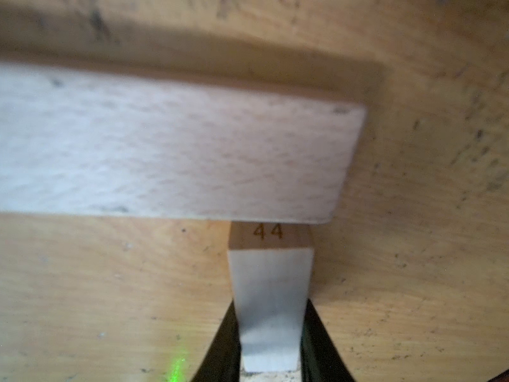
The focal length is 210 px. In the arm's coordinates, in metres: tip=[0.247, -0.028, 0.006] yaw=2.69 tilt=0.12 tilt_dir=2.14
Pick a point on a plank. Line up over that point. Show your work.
Plank: pixel (263, 309)
Where the gripper would land: (266, 311)
Gap right in the image ≈ -0.002 m
Gap up in the image ≈ 0.025 m
Image right, in the arm's axes = (cos(yaw), sin(yaw)) = (cos(2.69), sin(2.69)) = (-0.900, 0.436)
Image up, in the arm's axes = (-sin(yaw), cos(yaw)) = (-0.436, -0.900)
Move = gap right × image right + gap up × image up = -0.002 × (-0.900, 0.436) + 0.025 × (-0.436, -0.900) = (-0.009, -0.023) m
Goal = tip + move = (0.247, -0.028) + (-0.009, -0.023) = (0.238, -0.051) m
Distance to move = √((-0.009)² + (-0.023)²) = 0.025 m
Lined up before moving (within 0.02 m)? 0.025 ≥ 0.02, so no
